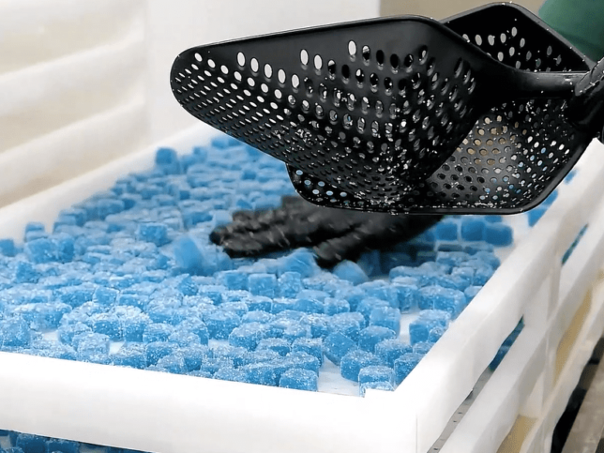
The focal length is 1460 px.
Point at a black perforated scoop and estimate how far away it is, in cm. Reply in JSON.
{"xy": [399, 108], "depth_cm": 76.2}
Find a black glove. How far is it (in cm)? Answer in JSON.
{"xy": [316, 231], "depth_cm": 112.6}
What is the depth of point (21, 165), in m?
1.314
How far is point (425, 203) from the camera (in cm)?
85.9
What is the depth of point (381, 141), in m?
0.774
